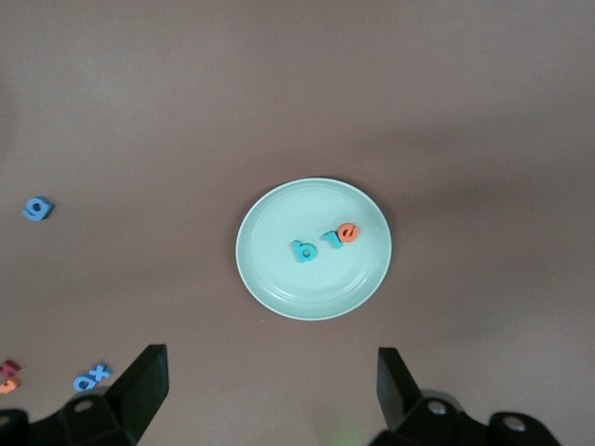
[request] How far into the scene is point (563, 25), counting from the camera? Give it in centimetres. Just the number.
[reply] 39.6
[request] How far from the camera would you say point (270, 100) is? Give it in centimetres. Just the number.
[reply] 41.7
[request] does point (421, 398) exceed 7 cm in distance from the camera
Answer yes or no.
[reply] yes
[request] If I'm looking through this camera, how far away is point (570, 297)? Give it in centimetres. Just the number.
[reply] 51.7
